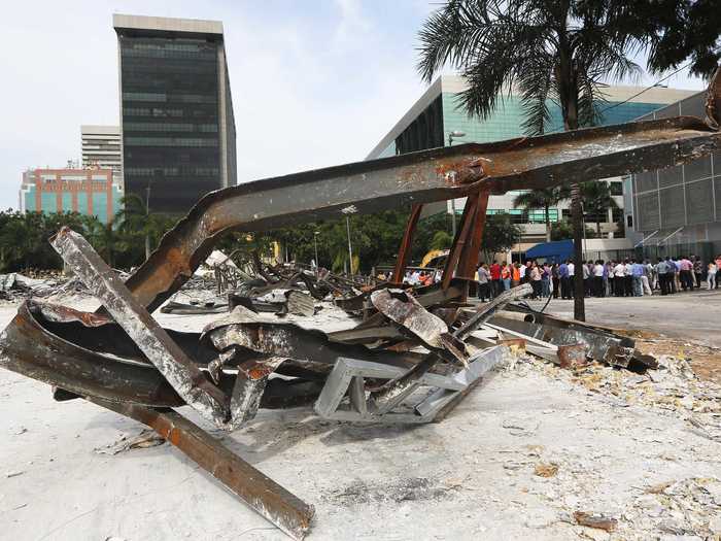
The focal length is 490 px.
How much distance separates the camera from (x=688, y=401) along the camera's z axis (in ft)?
13.8

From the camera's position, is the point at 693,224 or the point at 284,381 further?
the point at 693,224

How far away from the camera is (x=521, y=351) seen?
605 centimetres

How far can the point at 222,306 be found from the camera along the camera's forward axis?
48.1ft

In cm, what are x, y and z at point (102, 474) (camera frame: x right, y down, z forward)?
(-159, 126, 304)

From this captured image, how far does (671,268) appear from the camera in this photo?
1930 cm

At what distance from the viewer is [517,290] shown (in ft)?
12.6

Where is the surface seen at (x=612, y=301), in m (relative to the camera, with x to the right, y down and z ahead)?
(8.44, 1.04, 16.56)

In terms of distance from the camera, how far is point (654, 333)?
838cm

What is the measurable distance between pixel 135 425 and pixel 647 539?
359 centimetres

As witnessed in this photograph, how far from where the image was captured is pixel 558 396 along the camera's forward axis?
450 centimetres

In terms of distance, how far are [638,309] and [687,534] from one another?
12.2 meters

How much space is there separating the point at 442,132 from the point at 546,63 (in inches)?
2052

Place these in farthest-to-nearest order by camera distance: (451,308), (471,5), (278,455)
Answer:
(471,5)
(451,308)
(278,455)

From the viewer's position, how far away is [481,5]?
822cm

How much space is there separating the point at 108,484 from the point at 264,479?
1050 mm

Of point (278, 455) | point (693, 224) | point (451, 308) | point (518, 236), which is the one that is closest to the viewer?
point (278, 455)

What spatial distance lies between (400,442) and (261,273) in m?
12.2

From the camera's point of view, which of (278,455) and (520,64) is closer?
(278,455)

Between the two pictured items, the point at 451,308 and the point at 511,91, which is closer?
the point at 451,308

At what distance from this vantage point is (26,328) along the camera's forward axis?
2.66m

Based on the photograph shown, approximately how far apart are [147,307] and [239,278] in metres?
17.3

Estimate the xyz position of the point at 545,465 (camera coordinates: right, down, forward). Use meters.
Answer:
(1.11, 1.17, 2.97)
